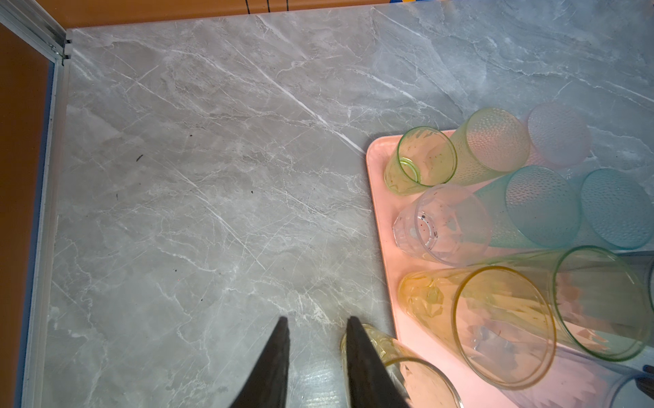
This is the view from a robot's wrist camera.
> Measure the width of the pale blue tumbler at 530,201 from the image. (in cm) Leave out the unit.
8.6
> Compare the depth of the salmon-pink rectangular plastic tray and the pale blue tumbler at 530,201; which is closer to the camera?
pale blue tumbler
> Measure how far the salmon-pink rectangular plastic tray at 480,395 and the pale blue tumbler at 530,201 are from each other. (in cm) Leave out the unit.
24.1
